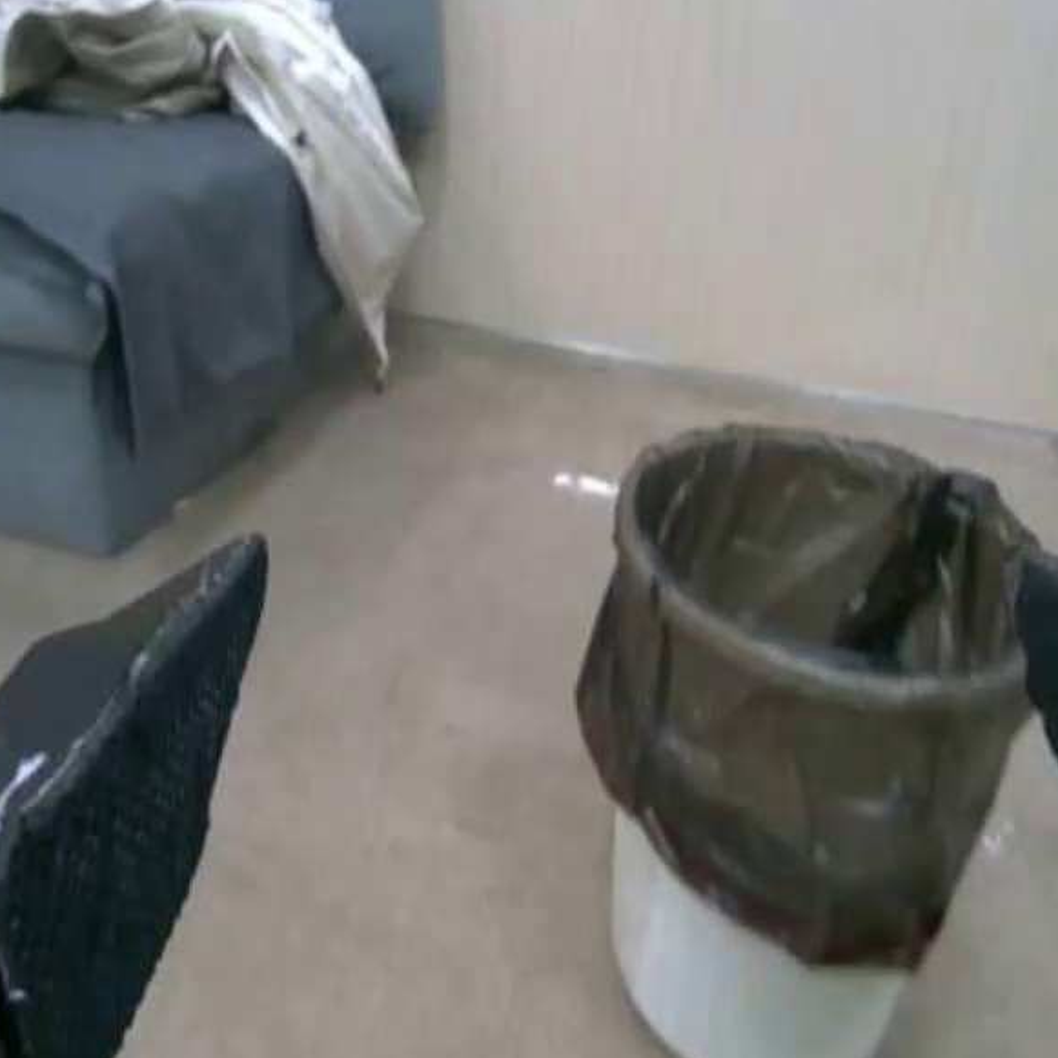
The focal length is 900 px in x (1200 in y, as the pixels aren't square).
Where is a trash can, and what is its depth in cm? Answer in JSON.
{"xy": [803, 707], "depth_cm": 42.2}
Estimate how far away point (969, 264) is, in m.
1.36
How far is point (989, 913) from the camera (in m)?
0.66
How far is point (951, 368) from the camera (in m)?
1.41
